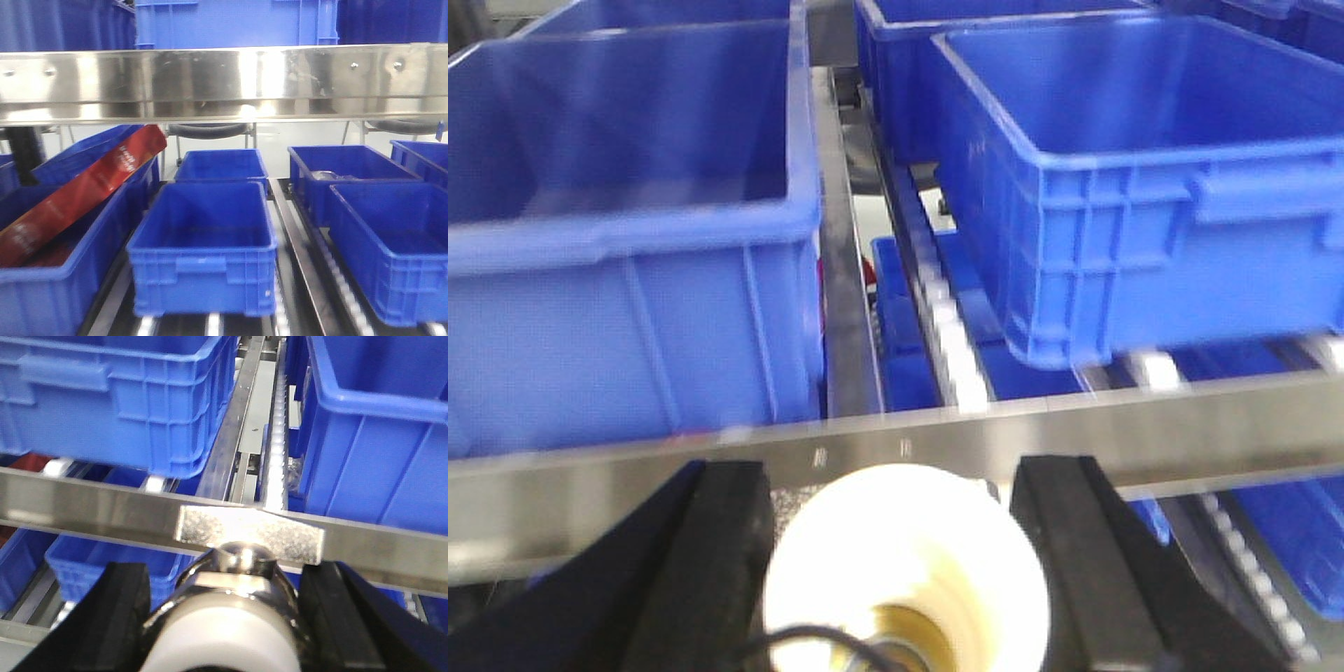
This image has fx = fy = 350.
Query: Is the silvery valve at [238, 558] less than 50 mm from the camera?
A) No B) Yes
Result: A
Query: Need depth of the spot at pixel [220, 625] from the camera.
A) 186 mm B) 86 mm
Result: B
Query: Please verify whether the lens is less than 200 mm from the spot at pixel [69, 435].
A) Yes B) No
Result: B
